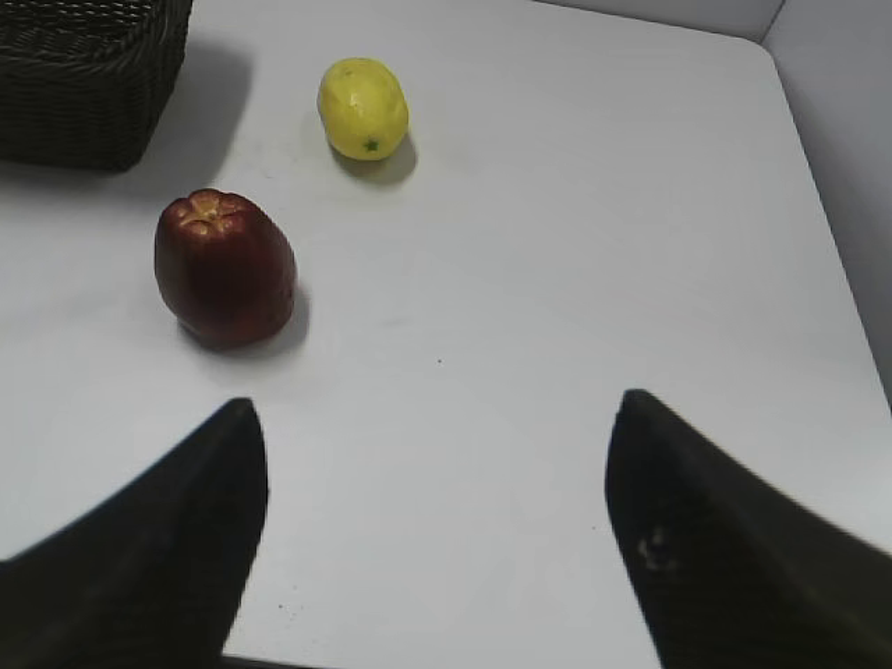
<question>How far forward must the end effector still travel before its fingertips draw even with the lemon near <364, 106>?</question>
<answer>Roughly 37.4 cm.</answer>
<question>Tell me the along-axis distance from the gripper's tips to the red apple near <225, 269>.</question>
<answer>Roughly 22.3 cm.</answer>
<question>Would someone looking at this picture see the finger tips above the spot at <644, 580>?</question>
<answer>Yes.</answer>
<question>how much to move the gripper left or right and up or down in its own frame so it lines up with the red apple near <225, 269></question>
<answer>10.5 cm left; 5.1 cm down.</answer>
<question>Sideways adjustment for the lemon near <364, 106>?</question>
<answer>4.5 cm left.</answer>
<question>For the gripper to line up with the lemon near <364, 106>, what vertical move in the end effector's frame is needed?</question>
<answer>0.7 cm up.</answer>
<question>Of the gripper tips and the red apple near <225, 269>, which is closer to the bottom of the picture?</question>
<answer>The gripper tips.</answer>
